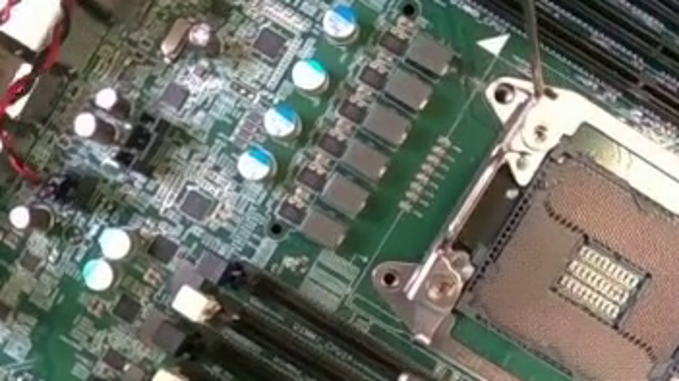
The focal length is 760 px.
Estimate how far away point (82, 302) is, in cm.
20.5
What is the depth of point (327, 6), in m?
0.198
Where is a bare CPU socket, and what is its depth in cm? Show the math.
Position in the image: (598, 281)
Endpoints: (555, 361), (649, 199)
Apparent size = sqrt((649 - 555)^2 + (361 - 199)^2) = 187 px
True size: about 4.9 cm
Distance from the camera = focal length * true size / apparent size = 760 * 4.9 / 187 = 19.9 cm
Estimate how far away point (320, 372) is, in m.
0.199
